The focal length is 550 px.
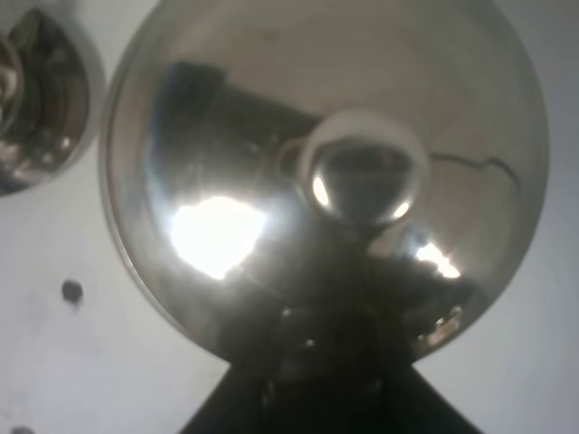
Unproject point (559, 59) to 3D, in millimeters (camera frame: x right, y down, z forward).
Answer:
(138, -82, 287)

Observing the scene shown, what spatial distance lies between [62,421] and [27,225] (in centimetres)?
9.5

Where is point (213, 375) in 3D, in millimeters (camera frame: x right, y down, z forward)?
(-38, 77, 270)

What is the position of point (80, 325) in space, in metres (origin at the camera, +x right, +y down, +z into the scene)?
(-0.100, 0.052, 0.265)

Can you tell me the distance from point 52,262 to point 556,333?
0.834 feet

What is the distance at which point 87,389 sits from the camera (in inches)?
10.44

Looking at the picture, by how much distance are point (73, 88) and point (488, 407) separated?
0.837 feet

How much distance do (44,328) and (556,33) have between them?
29.5 centimetres

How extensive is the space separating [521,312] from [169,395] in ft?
0.60

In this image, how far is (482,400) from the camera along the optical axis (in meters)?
0.28

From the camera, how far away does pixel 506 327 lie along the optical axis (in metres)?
0.28

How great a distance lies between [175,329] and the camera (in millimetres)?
268

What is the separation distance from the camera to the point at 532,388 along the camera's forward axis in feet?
0.94

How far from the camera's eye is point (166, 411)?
0.27 metres

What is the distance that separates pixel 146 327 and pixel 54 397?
53 mm

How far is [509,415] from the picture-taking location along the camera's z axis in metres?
0.28

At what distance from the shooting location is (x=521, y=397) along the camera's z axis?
0.936ft

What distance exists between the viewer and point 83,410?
0.27 meters
